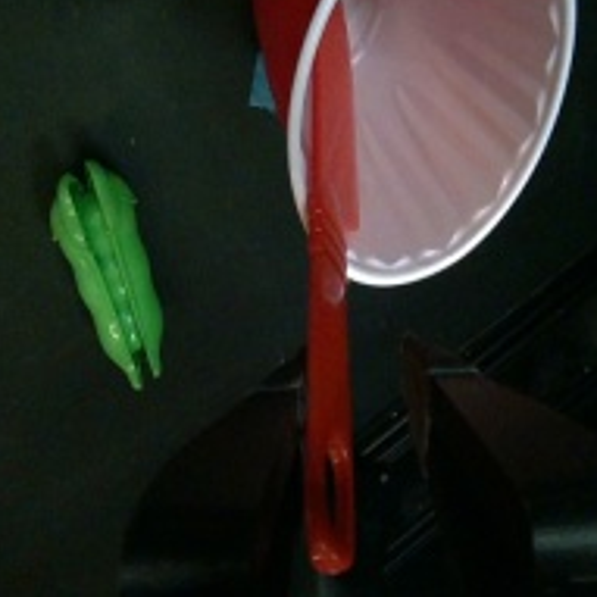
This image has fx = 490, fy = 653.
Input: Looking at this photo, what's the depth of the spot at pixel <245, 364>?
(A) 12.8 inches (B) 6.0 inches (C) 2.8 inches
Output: (A) 12.8 inches
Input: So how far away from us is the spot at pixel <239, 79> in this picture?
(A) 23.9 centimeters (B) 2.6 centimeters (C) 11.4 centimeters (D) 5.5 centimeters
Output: (A) 23.9 centimeters
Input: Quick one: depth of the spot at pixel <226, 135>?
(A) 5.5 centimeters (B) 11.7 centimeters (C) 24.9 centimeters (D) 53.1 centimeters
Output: (C) 24.9 centimeters
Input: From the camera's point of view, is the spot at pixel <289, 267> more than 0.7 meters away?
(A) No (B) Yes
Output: (A) No
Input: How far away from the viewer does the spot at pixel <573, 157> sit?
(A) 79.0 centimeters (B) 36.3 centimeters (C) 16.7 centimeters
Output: (B) 36.3 centimeters
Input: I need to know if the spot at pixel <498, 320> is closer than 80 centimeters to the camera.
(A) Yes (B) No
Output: (A) Yes
